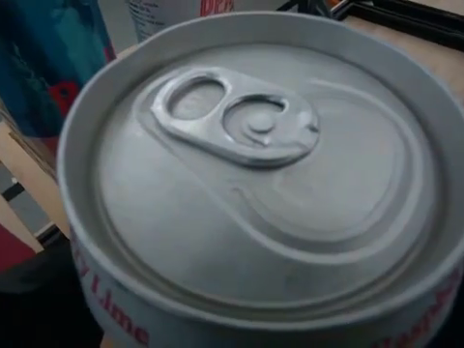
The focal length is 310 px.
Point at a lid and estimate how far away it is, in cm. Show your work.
Location: (267, 192)
Opposite edges: (99, 176), (434, 176)
Size in the image = 434 − 99 = 335 px
Physical size ≈ 7.8 cm
Depth = focal length × physical size ÷ size in the image = 310 × 7.8 ÷ 335 = 7.2 cm
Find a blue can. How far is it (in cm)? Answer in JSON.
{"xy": [29, 46], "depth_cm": 9.3}
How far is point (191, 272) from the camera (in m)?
0.062
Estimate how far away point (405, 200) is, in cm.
6.8
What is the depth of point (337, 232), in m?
0.064
